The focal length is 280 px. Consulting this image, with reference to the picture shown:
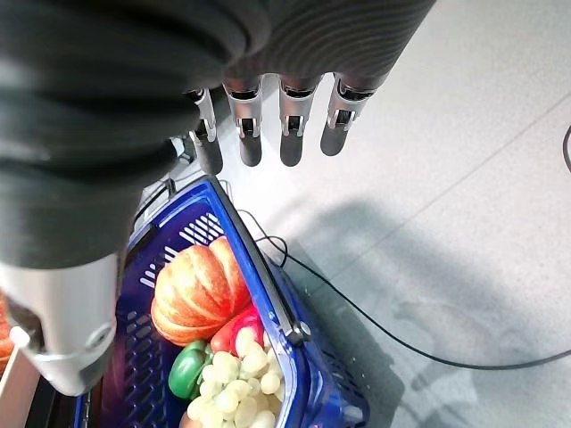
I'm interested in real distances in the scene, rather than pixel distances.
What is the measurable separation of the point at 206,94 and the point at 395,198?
2.298 ft

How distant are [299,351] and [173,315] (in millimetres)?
305

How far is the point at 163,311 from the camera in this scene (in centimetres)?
47.2

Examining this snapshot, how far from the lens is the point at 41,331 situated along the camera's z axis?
0.211 ft

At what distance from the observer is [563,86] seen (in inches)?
25.29

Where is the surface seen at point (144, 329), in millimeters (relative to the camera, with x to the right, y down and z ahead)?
(-220, 180, 498)

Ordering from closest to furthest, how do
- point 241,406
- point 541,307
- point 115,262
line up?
1. point 115,262
2. point 241,406
3. point 541,307

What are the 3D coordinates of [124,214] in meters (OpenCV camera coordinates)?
(-0.032, -0.003, 0.061)

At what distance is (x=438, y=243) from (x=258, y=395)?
19.99 inches

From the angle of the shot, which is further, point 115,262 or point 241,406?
point 241,406

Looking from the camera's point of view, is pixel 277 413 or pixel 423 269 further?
pixel 423 269

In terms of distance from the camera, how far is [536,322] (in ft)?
1.527

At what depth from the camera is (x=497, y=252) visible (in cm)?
55.4

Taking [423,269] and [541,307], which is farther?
[423,269]

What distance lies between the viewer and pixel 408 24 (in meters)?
0.077

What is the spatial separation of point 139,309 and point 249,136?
0.472 m

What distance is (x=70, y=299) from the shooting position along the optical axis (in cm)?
6.3

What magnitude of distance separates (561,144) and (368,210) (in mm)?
408

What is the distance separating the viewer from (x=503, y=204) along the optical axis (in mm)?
593

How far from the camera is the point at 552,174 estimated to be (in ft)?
1.879

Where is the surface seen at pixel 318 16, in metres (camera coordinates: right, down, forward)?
(0.011, -0.051, 0.069)

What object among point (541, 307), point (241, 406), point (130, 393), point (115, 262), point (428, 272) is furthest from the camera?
point (428, 272)

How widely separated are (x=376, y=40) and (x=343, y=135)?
3.87 inches
